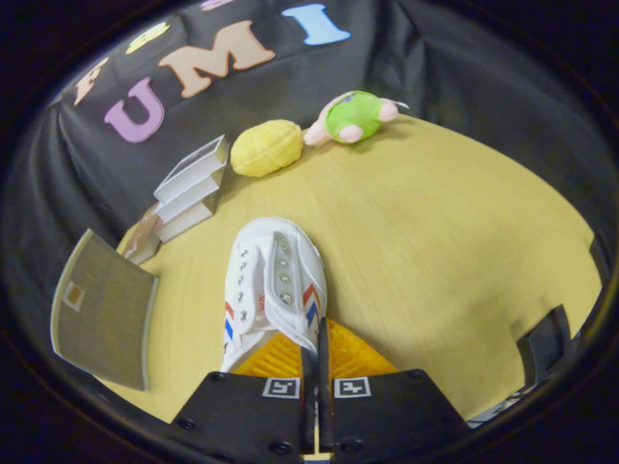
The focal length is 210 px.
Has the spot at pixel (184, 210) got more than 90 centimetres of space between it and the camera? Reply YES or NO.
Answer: NO
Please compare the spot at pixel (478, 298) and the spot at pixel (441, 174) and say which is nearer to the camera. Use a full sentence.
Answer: Between the spot at pixel (478, 298) and the spot at pixel (441, 174), the one closer to the camera is the spot at pixel (478, 298).
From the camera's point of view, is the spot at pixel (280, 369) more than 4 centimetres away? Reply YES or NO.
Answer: YES
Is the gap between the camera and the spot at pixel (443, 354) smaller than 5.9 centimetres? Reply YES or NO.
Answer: NO
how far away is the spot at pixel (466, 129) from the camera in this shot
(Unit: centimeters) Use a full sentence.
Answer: The spot at pixel (466, 129) has a depth from the camera of 59.2 centimetres.
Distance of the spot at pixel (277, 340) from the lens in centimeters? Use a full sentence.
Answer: In camera coordinates, the spot at pixel (277, 340) has a depth of 11.4 centimetres.
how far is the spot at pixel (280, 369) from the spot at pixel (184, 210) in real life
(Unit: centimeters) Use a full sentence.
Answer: A straight line from the spot at pixel (184, 210) to the spot at pixel (280, 369) would be 43.9 centimetres long.
